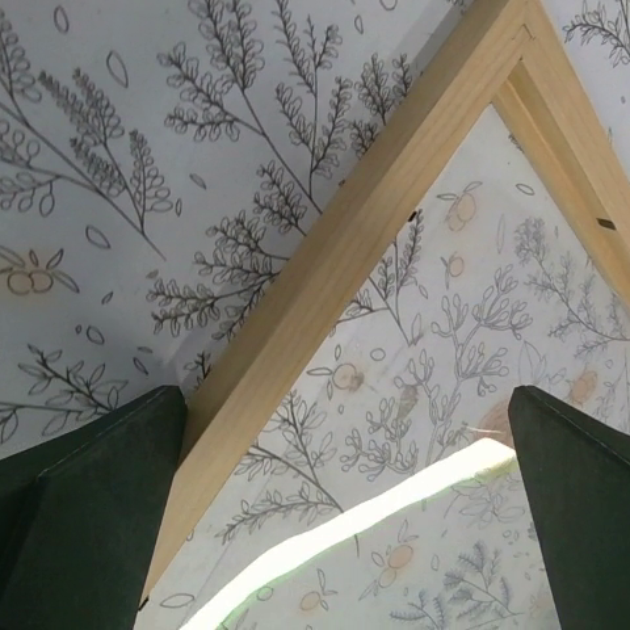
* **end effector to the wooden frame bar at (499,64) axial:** 8.1 centimeters
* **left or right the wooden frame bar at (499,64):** right
